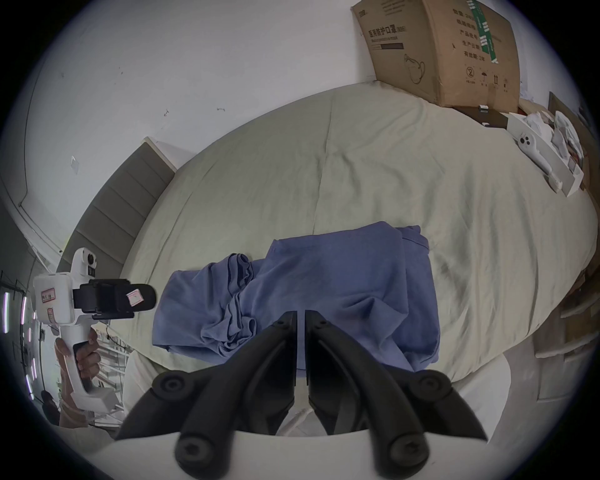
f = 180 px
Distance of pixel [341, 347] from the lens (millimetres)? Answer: 67mm
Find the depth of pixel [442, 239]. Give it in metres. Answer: 0.174m
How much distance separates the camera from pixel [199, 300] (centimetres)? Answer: 24.0cm
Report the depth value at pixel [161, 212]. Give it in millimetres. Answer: 655mm
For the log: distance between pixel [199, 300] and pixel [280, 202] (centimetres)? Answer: 21.9cm
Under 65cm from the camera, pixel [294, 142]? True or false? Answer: True
